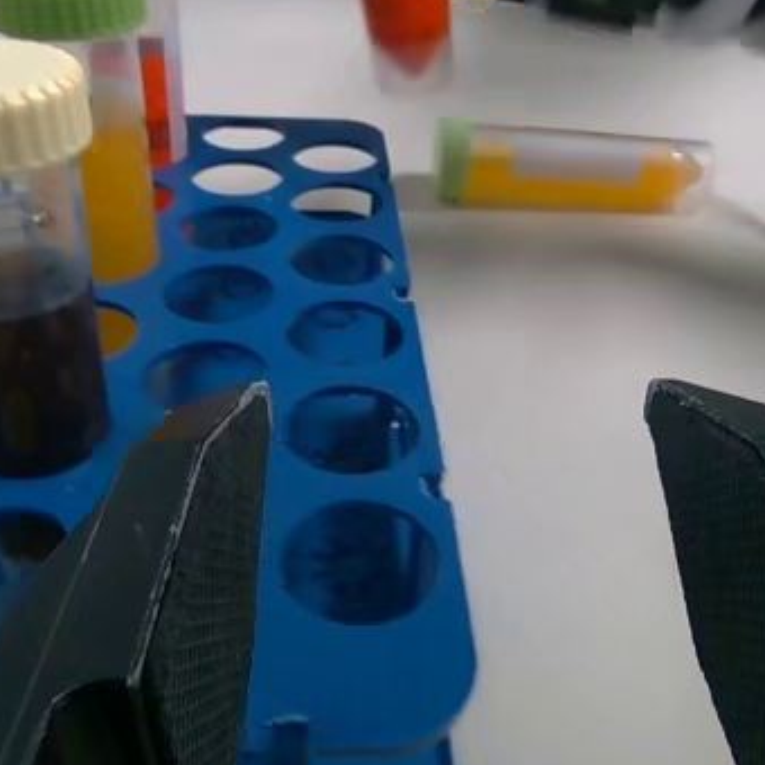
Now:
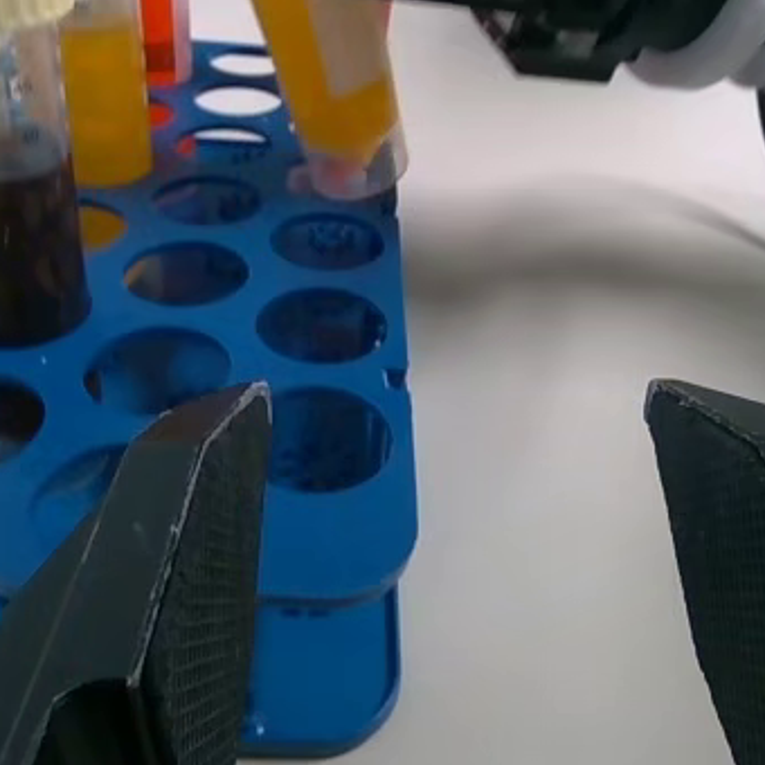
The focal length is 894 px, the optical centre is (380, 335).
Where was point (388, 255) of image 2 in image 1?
[409, 342]
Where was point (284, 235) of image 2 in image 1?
[301, 327]
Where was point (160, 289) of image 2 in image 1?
[179, 391]
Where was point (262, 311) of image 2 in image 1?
[284, 415]
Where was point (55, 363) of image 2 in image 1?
[79, 490]
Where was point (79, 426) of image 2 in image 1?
hidden
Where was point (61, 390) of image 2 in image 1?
hidden
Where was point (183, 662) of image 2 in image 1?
on the gripper
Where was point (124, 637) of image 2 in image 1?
on the gripper
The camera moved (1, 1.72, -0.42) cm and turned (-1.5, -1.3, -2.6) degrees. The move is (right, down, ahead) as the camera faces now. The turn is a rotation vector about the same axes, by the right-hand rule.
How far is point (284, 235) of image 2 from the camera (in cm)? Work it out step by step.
Same point in image 1: (301, 327)
Lens distortion: small
Without the rotation = (301, 327) rotated by (1.5, 1.3, 2.6) degrees = (322, 301)
Disparity in y = 301 - 235 = 66 px
Pixels from centre = 301 - 335 = -34 px
Depth = (focal length × move down - pixels from centre × move ahead) / disparity = (894 × 1.72 - (-34) × (-0.42)) / 66 = (1537.68 - 14.28) / 66 = 1523.4 / 66 = 23.1 cm
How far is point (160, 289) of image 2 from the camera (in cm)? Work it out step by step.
Same point in image 1: (179, 391)
Lens distortion: small
Without the rotation = (179, 391) rotated by (1.5, 1.3, 2.6) degrees = (199, 359)
Disparity in y = 359 - 289 = 70 px
Pixels from centre = 359 - 335 = 24 px
Depth = (focal length × move down - pixels from centre × move ahead) / disparity = (894 × 1.72 - 24 × (-0.42)) / 70 = (1537.68 - (-10.08)) / 70 = 1547.76 / 70 = 22.1 cm
